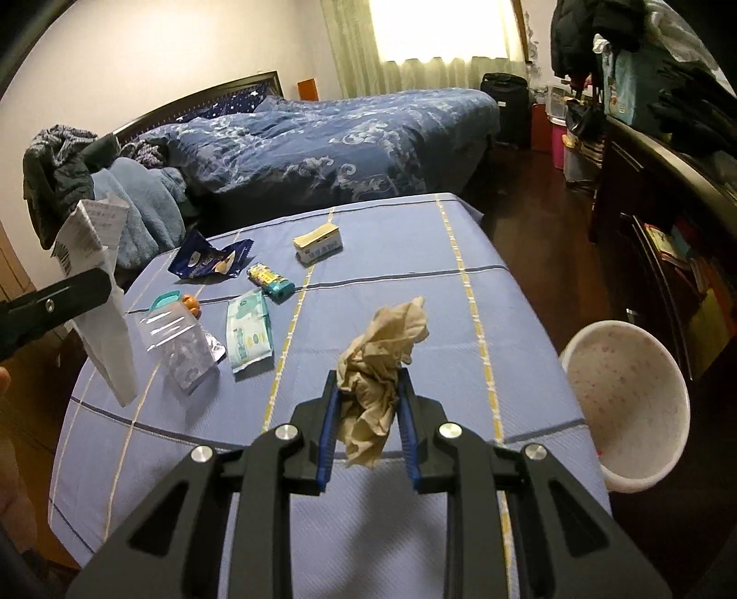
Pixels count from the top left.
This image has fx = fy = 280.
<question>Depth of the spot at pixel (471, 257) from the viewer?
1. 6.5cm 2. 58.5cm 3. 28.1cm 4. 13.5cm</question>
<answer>3</answer>
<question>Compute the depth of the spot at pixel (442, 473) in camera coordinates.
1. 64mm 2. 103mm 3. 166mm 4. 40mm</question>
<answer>1</answer>
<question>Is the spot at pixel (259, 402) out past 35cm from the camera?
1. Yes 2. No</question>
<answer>2</answer>
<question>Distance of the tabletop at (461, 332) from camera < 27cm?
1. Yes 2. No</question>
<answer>1</answer>
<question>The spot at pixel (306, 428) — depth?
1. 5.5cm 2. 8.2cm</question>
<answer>2</answer>
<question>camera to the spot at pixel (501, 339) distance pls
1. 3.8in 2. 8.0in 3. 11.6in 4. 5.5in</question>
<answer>2</answer>
